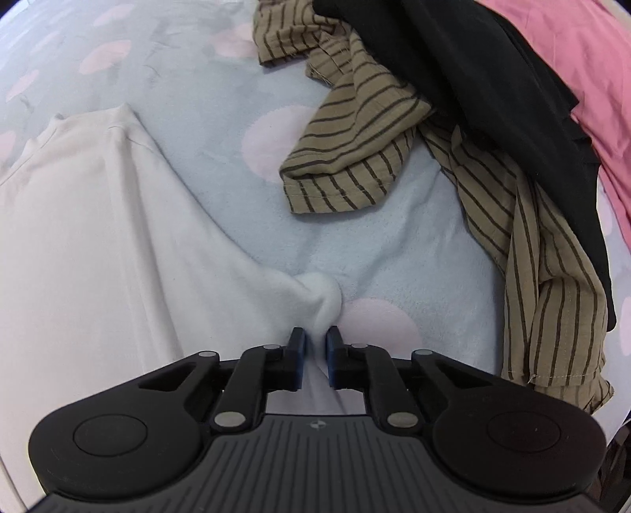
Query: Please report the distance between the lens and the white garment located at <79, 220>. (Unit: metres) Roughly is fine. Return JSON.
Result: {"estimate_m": 0.16}
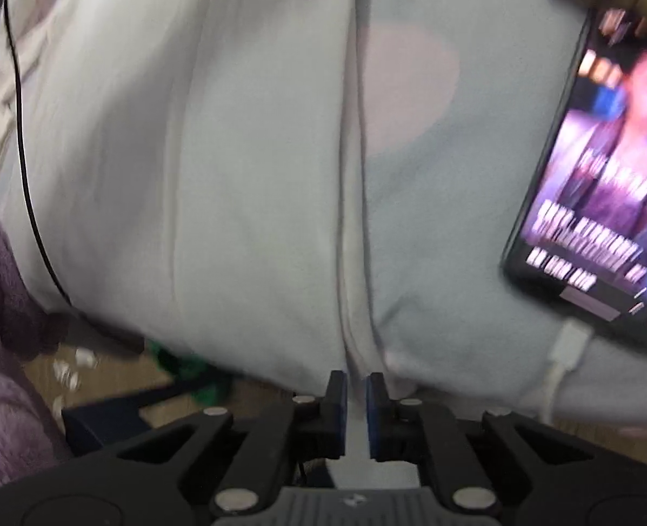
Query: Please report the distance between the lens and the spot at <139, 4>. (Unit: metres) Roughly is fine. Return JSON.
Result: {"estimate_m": 0.28}
